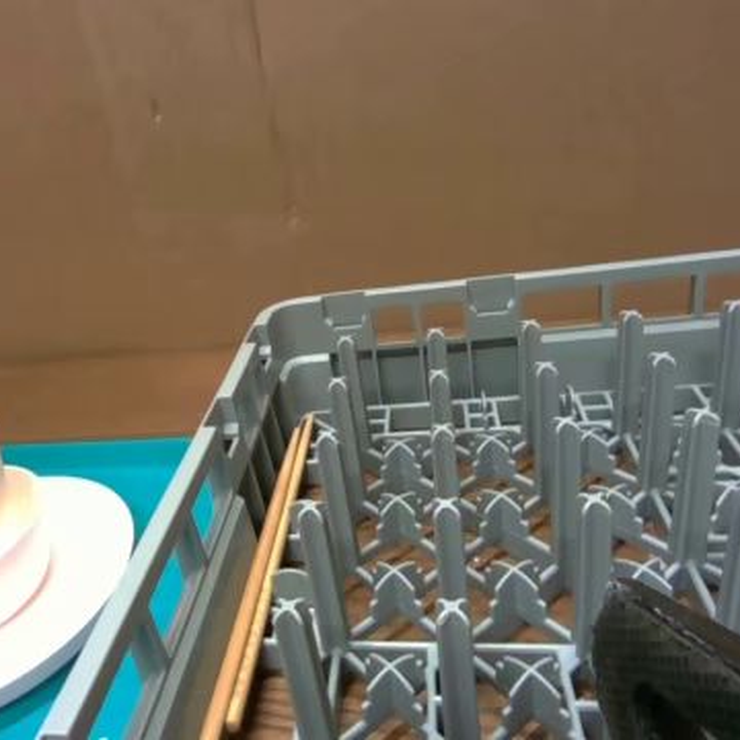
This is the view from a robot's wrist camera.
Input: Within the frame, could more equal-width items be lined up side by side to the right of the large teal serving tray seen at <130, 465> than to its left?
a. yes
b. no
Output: a
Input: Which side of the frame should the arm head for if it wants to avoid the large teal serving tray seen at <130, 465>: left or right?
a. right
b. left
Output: a
